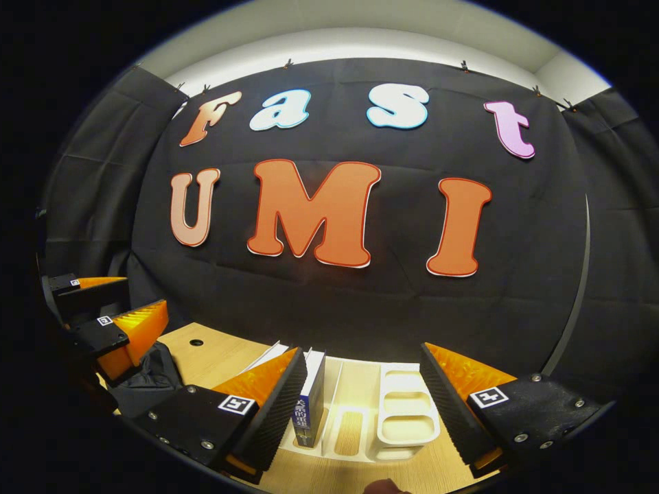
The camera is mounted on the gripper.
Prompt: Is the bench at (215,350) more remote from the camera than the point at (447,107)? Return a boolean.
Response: true

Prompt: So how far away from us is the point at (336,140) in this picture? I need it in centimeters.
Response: approx. 54.8 cm

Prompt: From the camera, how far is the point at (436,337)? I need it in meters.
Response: approx. 0.576 m

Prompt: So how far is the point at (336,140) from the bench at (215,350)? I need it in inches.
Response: approx. 33.4 in

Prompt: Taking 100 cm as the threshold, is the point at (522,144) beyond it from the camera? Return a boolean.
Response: false

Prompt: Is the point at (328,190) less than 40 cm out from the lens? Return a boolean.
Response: false

